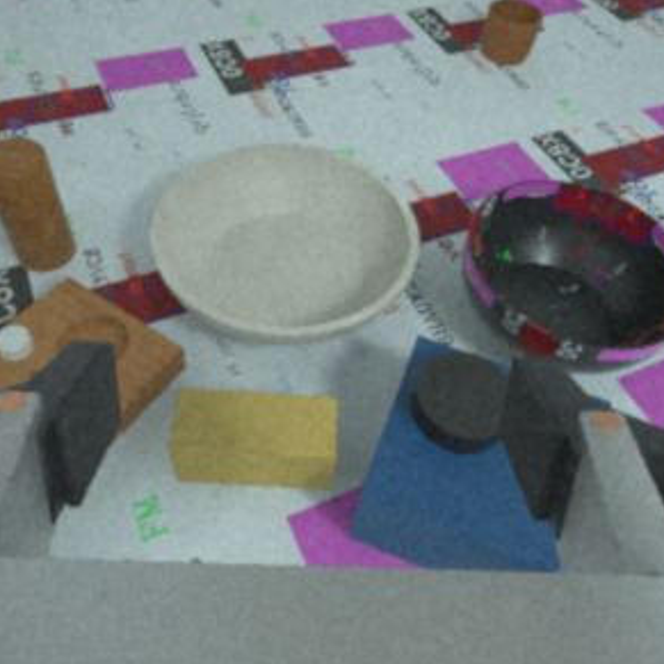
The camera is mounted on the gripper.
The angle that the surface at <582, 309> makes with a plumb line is 90 deg.
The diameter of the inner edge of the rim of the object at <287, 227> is 11.7 cm.
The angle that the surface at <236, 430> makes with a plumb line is 90 deg.
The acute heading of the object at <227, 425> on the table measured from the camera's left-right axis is 1 deg.
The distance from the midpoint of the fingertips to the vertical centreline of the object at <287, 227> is 15.3 cm.
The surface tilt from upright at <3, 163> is 90 deg.
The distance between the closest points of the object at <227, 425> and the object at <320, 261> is 2.6 cm.
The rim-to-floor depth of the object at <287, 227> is 2.9 cm.
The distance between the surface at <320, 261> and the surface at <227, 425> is 11.7 cm.
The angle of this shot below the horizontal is 54 deg.
